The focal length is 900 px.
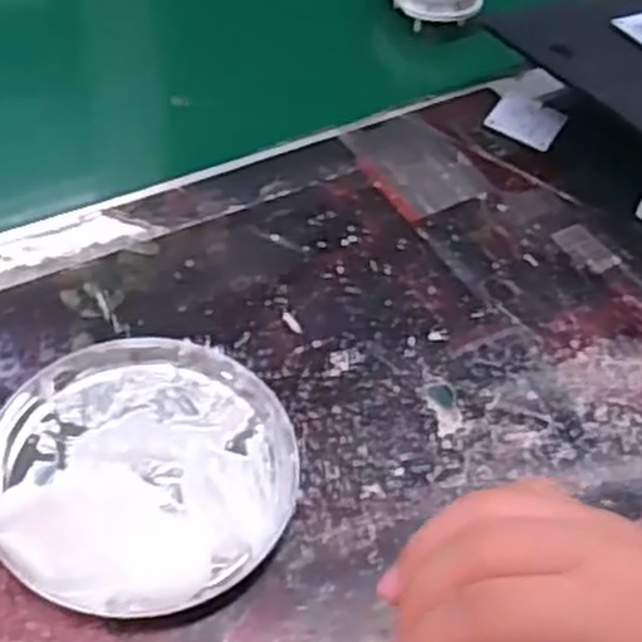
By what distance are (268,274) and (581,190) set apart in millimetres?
202

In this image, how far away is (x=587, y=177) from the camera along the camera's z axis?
54.0cm

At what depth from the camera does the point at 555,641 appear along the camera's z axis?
23.1 cm

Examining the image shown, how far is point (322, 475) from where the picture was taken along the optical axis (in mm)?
393

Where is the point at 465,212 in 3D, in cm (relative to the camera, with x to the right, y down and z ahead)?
(8.2, -6.1, 51.0)

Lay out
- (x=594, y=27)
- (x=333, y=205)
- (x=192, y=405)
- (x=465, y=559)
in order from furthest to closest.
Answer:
(x=594, y=27) → (x=333, y=205) → (x=192, y=405) → (x=465, y=559)

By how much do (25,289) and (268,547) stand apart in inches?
7.23

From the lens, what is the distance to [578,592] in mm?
233

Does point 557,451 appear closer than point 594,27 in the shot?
Yes

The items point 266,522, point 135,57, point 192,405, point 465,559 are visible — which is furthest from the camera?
point 135,57

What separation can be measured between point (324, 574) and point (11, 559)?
12.2 centimetres

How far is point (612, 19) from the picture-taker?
0.572 metres

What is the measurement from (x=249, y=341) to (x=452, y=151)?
193 millimetres

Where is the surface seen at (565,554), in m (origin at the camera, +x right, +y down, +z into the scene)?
(0.067, 0.064, 0.242)

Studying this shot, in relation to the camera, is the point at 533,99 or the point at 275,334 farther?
the point at 533,99

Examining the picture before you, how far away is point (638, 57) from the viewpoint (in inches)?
21.31

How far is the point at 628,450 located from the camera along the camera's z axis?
0.417 metres

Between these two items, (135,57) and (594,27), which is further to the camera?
(135,57)

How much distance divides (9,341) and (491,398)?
0.230 m

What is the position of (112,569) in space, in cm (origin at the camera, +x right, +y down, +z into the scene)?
(-8.0, 9.6, 34.3)

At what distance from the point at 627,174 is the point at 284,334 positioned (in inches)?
9.66

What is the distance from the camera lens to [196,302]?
449 mm

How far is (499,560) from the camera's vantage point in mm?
244
